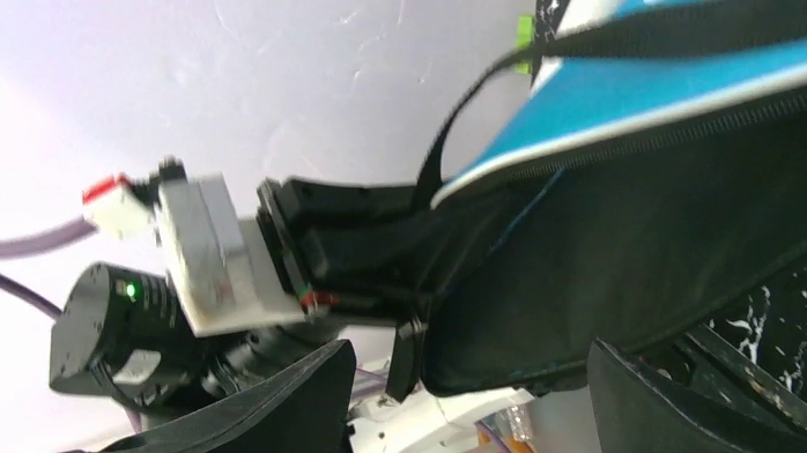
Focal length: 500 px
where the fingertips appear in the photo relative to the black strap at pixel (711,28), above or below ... below
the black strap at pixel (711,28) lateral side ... right
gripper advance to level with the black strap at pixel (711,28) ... 3.8 in
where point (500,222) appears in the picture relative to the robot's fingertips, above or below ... above
